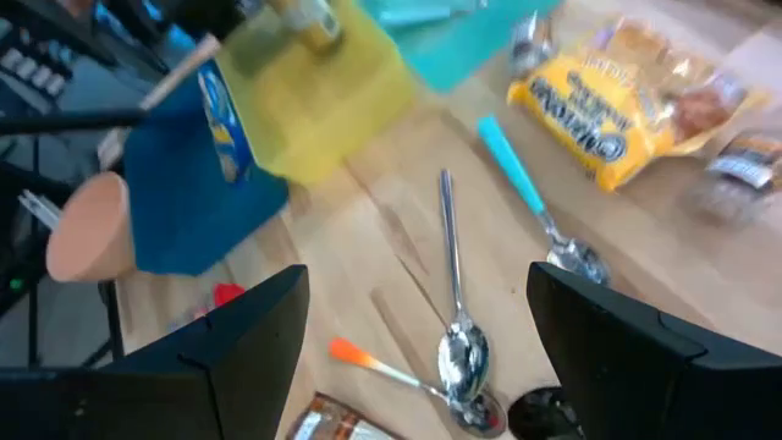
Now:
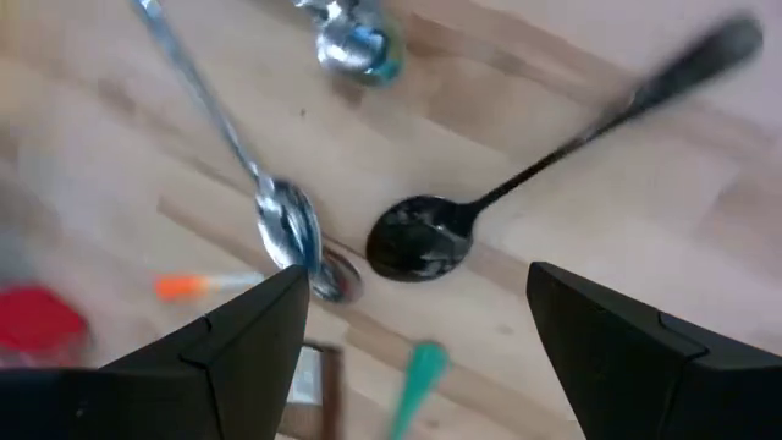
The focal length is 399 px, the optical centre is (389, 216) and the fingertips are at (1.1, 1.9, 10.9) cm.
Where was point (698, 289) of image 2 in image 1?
out of view
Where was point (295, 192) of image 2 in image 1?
[483, 337]
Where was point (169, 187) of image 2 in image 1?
[386, 286]
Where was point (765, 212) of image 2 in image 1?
out of view
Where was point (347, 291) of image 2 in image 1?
[495, 426]
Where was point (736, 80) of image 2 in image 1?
out of view
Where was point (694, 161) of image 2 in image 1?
out of view
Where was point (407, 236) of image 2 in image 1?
[541, 417]
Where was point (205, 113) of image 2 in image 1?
[445, 254]
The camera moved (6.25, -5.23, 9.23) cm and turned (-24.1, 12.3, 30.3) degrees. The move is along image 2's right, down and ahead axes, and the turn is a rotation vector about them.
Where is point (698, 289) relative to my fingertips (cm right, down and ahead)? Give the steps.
Match in image 1: out of view, so can't triangulate
Depth by eye ~ 18.8 cm
Right of the camera ~ 14.8 cm
Down from the camera ~ 3.5 cm
From the fingertips = (right, down, depth) - fingertips = (14.8, 3.5, 18.8) - (1.1, 1.9, 10.9) = (13.7, 1.6, 7.9) cm
Would the fingertips close on that exact spot? no
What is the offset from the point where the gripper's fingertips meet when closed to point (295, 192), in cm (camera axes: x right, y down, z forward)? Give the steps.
Match in image 1: (483, 337)
Lens distortion: small
Without the rotation = (483, 337) rotated by (24.1, -12.3, -30.3) degrees = (400, 132)
Disparity in x = 400 - 295 = 105 px
Pixels from centre = 400 - 389 = 11 px
Depth = (focal length * move right - pixels from centre * move ahead) / disparity = (399 * 6.25 - 11 * 9.23) / 105 = (2493.75 - 101.53) / 105 = 2392.22 / 105 = 22.8 cm
Right of the camera = (x - centre x) * depth / focal length = (295 - 389) * 22.8 / 399 = -5.4 cm
Down from the camera = (y - centre y) * depth / focal length = (192 - 216) * 22.8 / 399 = -1.4 cm
From the fingertips = (right, down, depth) - fingertips = (-5.4, -1.4, 22.8) - (1.1, 1.9, 10.9) = (-6.5, -3.3, 11.9) cm
Would the fingertips close on that exact spot? no
